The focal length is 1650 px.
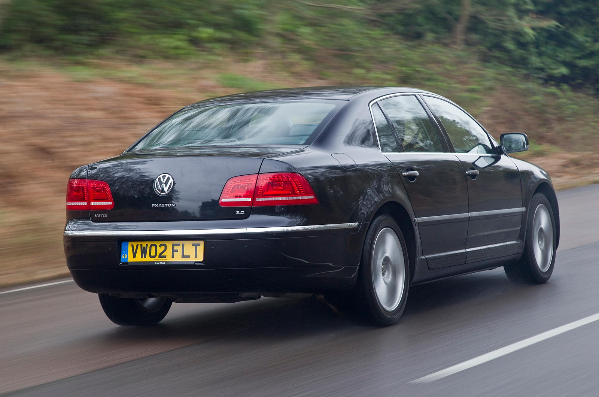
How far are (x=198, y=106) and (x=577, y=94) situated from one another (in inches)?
2160

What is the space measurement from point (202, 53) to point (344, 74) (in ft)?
27.2

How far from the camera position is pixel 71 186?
10.5 metres

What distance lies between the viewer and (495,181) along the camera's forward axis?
13.4 meters

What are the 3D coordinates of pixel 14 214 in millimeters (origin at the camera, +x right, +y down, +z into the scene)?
(-3550, 198, 20578)

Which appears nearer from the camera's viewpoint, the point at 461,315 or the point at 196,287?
the point at 196,287

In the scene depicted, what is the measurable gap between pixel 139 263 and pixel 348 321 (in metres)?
2.03

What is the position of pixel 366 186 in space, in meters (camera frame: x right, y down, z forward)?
(0.42, -0.07, 10.43)

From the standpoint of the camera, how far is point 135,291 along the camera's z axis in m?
9.93

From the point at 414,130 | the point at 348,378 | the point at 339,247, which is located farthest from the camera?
the point at 414,130

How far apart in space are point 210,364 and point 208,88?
25529mm

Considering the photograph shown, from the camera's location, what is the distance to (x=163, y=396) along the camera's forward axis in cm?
792

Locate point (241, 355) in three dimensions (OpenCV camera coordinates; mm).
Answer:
(-335, 907, 9555)

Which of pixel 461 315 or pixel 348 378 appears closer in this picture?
pixel 348 378

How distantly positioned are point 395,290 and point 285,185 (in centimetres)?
183

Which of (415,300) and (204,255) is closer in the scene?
(204,255)

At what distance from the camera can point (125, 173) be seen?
10.1 m

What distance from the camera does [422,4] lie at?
63375 millimetres

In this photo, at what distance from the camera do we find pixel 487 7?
6481 centimetres

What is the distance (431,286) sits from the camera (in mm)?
14359

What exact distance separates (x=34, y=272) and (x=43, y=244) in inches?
51.6

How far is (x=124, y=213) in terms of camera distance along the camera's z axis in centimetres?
995

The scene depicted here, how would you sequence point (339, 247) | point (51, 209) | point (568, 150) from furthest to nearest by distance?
1. point (568, 150)
2. point (51, 209)
3. point (339, 247)
